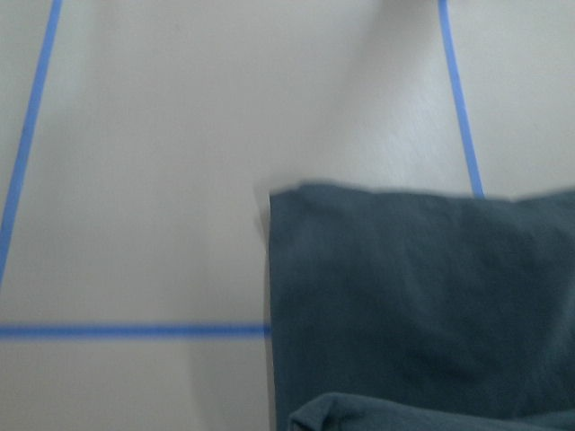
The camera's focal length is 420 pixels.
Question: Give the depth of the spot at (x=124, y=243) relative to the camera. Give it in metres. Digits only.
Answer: 0.337

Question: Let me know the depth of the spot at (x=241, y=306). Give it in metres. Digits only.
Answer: 0.326

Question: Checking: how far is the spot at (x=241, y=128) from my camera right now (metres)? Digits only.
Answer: 0.382

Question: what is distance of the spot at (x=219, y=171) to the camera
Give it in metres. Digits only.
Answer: 0.365

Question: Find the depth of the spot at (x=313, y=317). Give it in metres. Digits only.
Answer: 0.321

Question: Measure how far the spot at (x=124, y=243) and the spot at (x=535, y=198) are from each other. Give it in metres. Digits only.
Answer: 0.359

